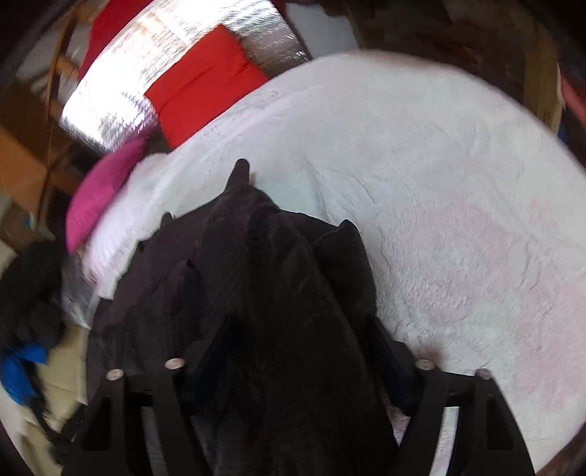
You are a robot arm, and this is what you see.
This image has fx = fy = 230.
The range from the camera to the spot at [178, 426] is 44 mm.
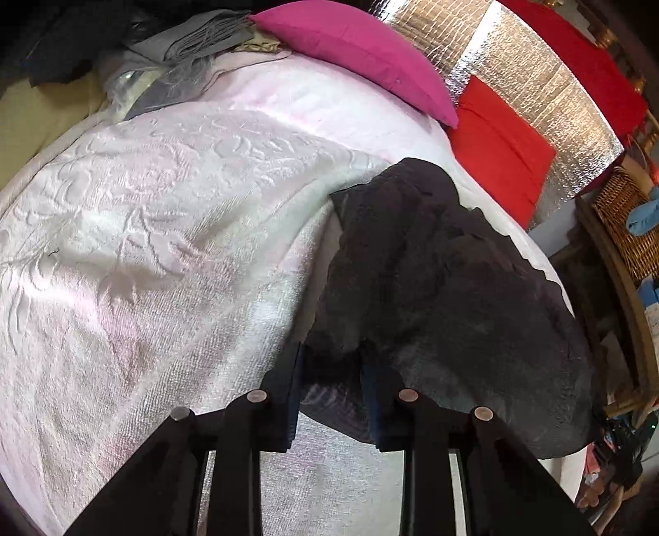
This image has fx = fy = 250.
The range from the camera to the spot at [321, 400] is 104 mm.
